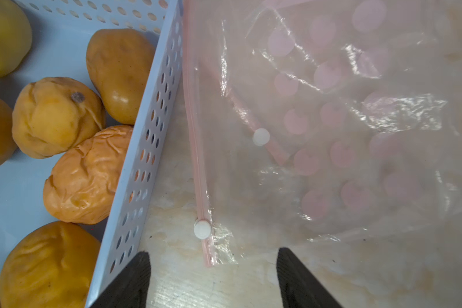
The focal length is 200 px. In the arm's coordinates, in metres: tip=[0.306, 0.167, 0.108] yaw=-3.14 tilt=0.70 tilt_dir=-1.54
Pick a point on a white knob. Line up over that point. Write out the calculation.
White knob: pixel (202, 228)
Going straight down, the gripper lands at: (217, 232)
Offset right in the picture ~ -0.014 m
Offset up in the picture ~ 0.003 m
Picture right, in the arm's axes = (cos(yaw), sin(yaw)) = (cos(-3.14), sin(-3.14)) = (-1.000, -0.002)
Picture up, in the arm's axes = (-sin(yaw), cos(yaw)) = (0.002, -1.000)
Move = offset right * picture right + offset up * picture up = -0.014 * (-1.000, -0.002) + 0.003 * (0.002, -1.000) = (0.014, -0.003) m
Goal = tip + move = (0.306, 0.167) + (0.014, -0.003) = (0.320, 0.164) m
Length of the move = sqrt(0.014**2 + (-0.003)**2) = 0.014 m
Lined up already (within 0.02 m)? 0.014 < 0.02, so yes
